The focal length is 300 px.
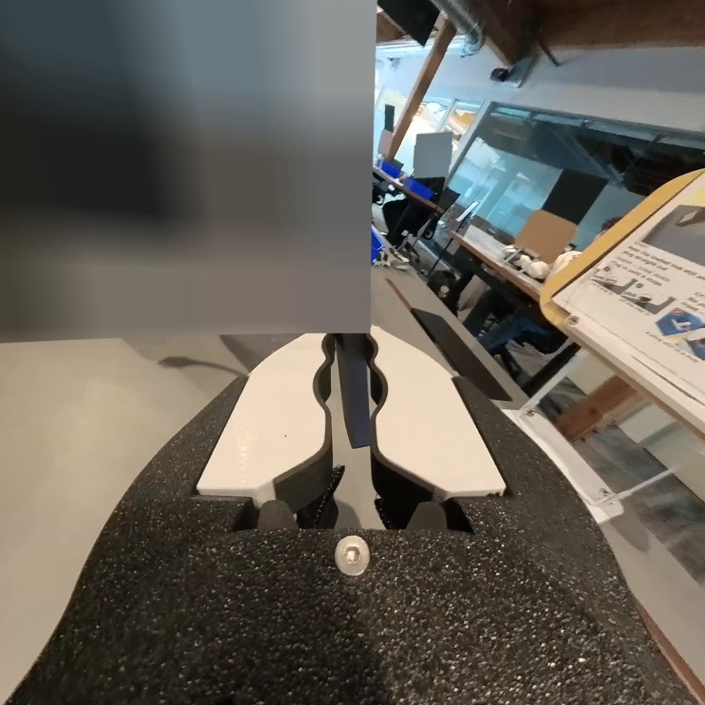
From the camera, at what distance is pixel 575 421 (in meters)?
2.130

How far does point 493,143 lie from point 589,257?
5878 mm

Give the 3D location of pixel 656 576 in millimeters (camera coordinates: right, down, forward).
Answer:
(341, 251, 331)

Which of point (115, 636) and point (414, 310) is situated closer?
point (115, 636)

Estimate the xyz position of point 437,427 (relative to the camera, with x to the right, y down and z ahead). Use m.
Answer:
(0.022, 0.019, 0.076)

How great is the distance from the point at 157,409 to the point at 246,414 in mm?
178

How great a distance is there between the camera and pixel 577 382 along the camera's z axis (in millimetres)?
3323

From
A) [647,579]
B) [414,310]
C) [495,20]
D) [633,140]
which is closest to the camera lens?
[647,579]

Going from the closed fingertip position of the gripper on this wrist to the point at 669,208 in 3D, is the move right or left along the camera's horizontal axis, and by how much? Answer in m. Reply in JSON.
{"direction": "right", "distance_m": 0.374}

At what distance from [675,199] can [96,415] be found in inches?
24.03

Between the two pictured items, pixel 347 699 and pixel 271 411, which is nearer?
pixel 347 699

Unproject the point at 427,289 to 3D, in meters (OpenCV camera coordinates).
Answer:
(0.205, -0.174, 0.812)

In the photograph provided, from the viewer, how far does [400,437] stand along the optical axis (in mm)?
74

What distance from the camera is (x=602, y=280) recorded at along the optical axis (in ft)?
1.220

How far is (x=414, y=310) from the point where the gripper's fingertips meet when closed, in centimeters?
51.2

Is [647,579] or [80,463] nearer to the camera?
[80,463]

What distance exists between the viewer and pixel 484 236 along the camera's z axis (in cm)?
217.1

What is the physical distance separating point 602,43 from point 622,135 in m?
1.178

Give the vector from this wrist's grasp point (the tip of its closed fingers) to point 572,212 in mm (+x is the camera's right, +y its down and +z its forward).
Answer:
(1215, -762, 1493)

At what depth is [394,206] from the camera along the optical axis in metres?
3.562

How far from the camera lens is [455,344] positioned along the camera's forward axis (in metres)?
0.593

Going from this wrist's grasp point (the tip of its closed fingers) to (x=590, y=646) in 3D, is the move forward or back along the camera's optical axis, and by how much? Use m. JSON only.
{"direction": "back", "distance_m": 0.103}

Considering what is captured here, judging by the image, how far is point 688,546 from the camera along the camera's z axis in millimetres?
1815

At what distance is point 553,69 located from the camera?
403.5 centimetres

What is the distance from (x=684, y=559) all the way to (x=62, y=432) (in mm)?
2800

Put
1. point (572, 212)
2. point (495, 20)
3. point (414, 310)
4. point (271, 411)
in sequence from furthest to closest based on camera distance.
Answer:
point (495, 20) > point (572, 212) > point (414, 310) > point (271, 411)

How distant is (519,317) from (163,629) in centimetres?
231.4
